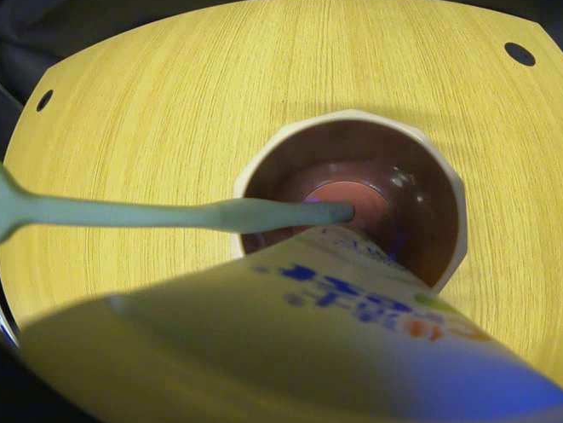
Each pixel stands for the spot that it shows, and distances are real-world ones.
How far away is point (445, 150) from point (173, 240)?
0.215 metres

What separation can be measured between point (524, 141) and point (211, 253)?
270 mm

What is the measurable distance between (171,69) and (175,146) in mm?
111

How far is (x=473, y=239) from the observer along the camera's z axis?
0.485ft

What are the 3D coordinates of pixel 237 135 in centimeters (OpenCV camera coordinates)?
(-3.8, -6.7, 20.8)

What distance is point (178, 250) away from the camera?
18.5cm

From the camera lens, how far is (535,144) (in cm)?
15.2

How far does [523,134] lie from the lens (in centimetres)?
15.7

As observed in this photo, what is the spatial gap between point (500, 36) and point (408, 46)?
14.0 centimetres

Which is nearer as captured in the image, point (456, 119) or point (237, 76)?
point (456, 119)

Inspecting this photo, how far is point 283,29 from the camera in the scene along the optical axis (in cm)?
22.2

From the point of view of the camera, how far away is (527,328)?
0.385 feet

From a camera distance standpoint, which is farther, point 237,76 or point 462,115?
point 237,76

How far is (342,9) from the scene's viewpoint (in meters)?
0.214

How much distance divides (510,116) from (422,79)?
0.092 meters

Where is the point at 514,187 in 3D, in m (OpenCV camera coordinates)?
(0.172, -0.017, 0.149)

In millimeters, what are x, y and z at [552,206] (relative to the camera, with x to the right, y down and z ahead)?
(208, 3, 134)

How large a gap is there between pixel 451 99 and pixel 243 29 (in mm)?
231

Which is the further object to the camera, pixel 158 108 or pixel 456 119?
pixel 158 108

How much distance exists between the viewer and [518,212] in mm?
143

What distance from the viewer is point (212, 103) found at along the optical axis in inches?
8.64
